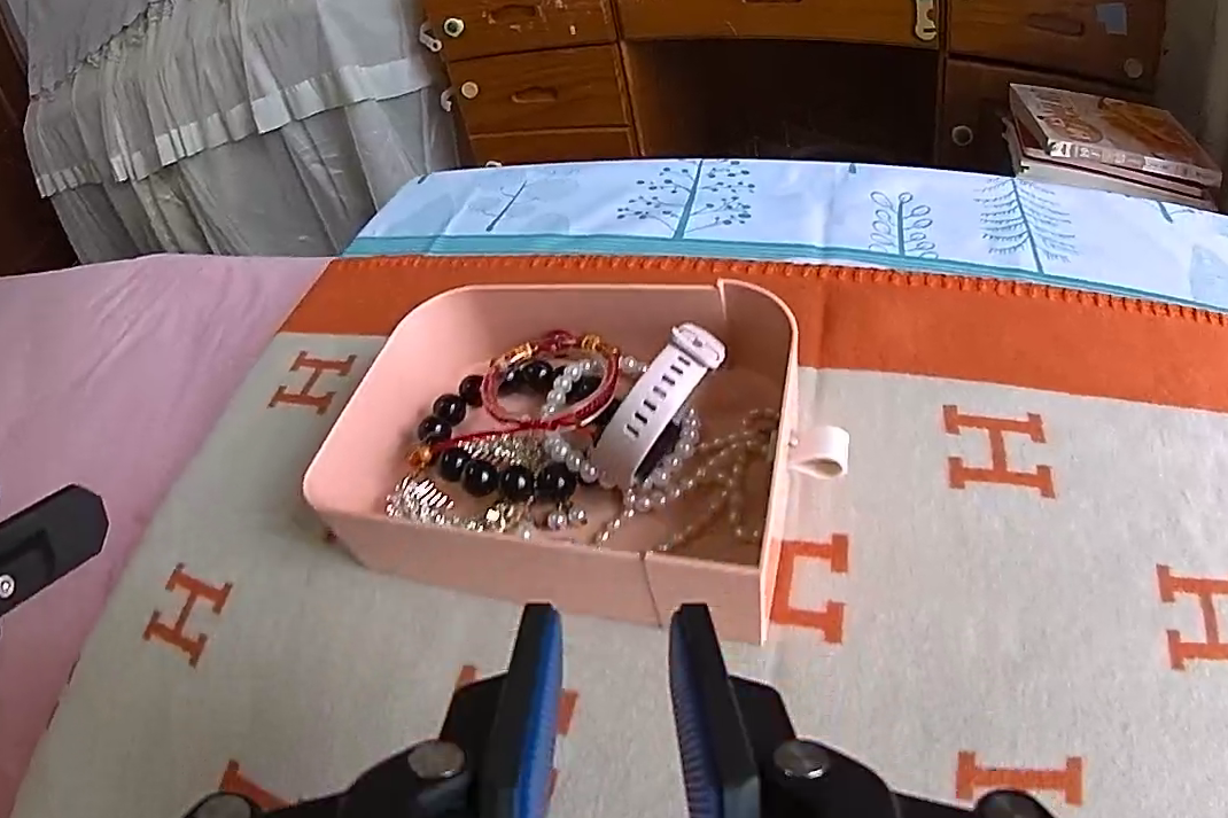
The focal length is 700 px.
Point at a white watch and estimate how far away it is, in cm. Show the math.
Position in the image: (658, 396)
Opposite edges: (607, 479), (705, 330)
Size in the image = √((705 − 607)² + (479 − 330)²) = 178 px
Actual size ≈ 6.1 cm
Distance = focal length × actual size / size in the image = 700 × 6.1 / 178 = 24.0 cm
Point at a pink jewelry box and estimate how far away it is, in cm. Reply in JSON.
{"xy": [497, 559], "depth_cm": 22.9}
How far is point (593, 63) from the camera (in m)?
1.01
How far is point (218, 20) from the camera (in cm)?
103.6
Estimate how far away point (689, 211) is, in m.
0.41
